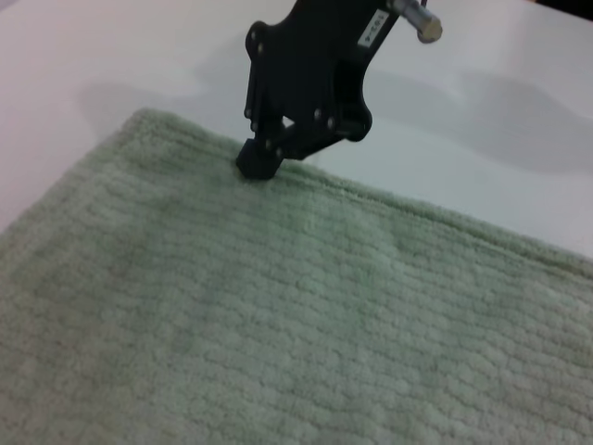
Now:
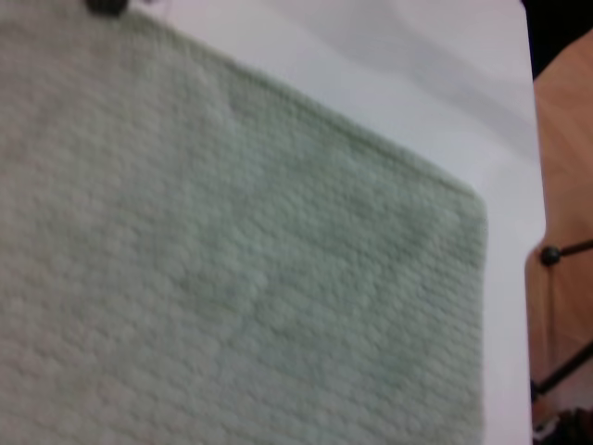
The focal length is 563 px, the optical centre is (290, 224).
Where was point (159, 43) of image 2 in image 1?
[313, 191]
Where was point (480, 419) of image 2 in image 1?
out of view
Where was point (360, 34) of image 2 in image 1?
[525, 135]
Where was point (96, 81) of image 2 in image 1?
[255, 246]
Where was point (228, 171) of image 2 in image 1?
[407, 328]
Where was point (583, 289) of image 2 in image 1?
out of view
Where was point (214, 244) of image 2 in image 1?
[407, 430]
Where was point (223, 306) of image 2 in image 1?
out of view
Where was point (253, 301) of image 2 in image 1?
out of view
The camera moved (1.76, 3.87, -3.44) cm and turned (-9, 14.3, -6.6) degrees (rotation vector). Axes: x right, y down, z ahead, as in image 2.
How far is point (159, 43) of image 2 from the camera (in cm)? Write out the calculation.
Same point in image 1: (313, 191)
Lens distortion: small
Corrected for the turn = (313, 191) rotated by (9, -14.3, 6.6) degrees = (179, 93)
Shift in y = 93 - 43 = 50 px
Pixels from centre = 93 - 224 = -131 px
Depth = (focal length * move down - pixels from centre * move ahead) / shift = (563 * 3.87 - (-131) * (-3.44)) / 50 = (2178.81 - 450.64) / 50 = 1728.17 / 50 = 34.6 cm
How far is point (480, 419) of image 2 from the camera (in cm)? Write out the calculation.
Same point in image 1: out of view, so can't triangulate
Estimated depth: about 30.8 cm
